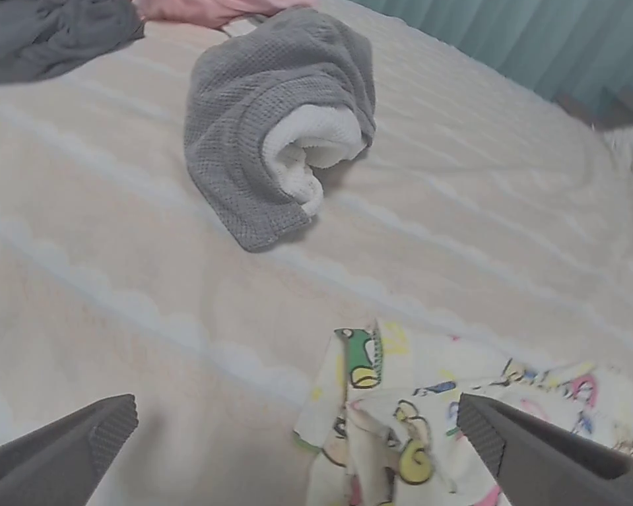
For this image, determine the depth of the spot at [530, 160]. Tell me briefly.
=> Approximately 19.1 inches.
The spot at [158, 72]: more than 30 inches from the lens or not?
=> no
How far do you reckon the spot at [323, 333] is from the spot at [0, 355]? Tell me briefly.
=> Looks like 6.2 inches.
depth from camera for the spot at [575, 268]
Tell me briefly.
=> It's 12.8 inches away.
